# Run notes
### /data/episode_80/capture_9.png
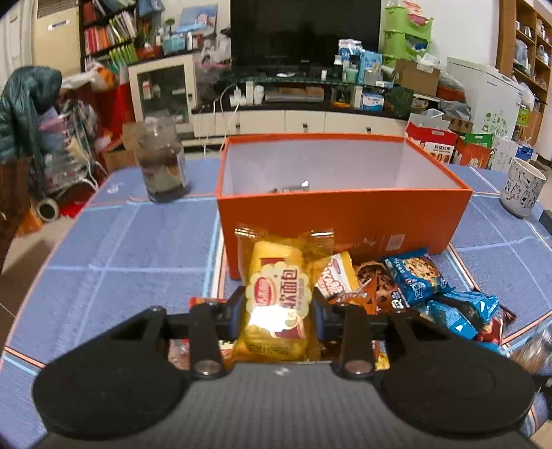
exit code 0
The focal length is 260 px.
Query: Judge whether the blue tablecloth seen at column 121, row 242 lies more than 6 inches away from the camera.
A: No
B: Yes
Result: B: Yes
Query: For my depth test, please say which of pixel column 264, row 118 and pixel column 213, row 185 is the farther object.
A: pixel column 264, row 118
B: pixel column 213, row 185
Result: A: pixel column 264, row 118
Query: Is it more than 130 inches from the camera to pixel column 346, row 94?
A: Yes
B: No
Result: B: No
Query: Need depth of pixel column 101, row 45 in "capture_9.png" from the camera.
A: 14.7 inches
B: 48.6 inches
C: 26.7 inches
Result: B: 48.6 inches
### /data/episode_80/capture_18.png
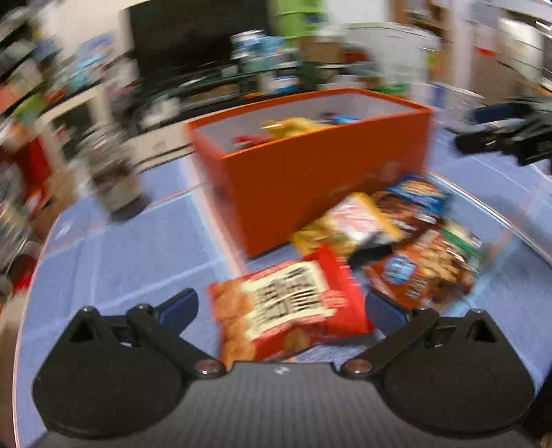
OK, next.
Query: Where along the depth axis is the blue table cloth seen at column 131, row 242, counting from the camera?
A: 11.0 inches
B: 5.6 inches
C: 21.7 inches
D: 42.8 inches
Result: A: 11.0 inches
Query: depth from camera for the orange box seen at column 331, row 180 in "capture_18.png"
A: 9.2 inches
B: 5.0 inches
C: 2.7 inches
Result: A: 9.2 inches
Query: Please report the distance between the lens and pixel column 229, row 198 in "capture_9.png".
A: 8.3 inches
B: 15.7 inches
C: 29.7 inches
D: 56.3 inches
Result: A: 8.3 inches
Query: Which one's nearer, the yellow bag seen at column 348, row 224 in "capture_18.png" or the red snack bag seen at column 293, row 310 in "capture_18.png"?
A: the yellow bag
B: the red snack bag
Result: B: the red snack bag
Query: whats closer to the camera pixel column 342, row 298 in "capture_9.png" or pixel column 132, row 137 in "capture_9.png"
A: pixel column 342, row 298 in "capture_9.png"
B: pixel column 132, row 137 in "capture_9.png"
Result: A: pixel column 342, row 298 in "capture_9.png"
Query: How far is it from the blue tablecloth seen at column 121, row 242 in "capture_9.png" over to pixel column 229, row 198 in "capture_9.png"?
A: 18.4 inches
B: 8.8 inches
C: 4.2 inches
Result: B: 8.8 inches
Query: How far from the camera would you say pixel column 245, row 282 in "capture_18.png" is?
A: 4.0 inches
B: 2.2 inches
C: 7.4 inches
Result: C: 7.4 inches
